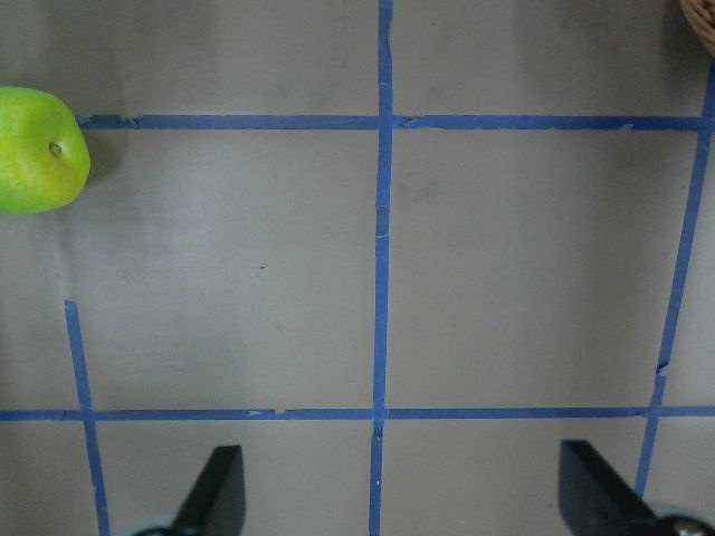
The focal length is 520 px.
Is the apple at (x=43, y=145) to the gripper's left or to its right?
left
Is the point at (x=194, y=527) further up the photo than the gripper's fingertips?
no
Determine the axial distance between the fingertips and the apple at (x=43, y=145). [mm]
172 mm
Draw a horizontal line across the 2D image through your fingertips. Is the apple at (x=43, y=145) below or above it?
above
